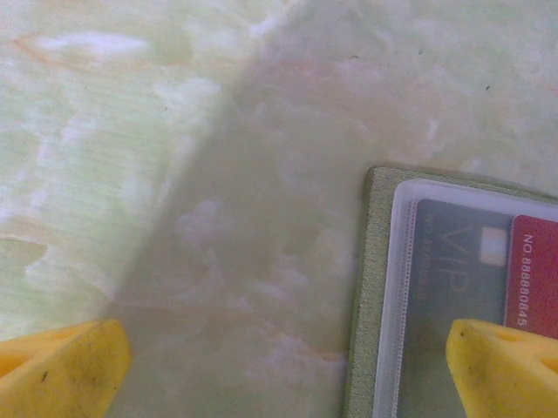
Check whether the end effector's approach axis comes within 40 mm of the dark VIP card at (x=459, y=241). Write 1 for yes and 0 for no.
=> 0
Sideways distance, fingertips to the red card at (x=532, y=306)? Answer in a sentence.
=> With respect to the gripper tips, the lateral displacement of the red card at (x=532, y=306) is 80 mm right.
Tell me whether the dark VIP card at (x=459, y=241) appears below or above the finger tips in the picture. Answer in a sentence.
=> The dark VIP card at (x=459, y=241) appears above the finger tips in the picture.
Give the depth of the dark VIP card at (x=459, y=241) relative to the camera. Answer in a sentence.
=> The dark VIP card at (x=459, y=241) sits 108 mm from the camera.
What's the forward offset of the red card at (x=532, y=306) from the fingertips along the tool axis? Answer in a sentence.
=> The axial distance from the jaws to the red card at (x=532, y=306) is 12 mm.
